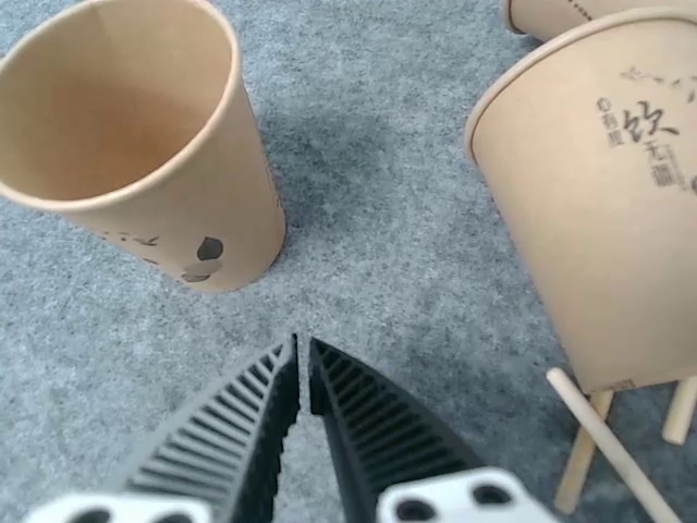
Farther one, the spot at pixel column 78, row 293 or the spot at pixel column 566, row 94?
the spot at pixel column 78, row 293

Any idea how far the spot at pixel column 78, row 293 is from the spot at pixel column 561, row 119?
approximately 0.168m

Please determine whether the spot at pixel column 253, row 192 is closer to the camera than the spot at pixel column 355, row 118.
yes

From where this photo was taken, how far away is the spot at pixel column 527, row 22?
approximately 0.166m

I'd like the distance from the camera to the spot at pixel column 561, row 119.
approximately 0.116m

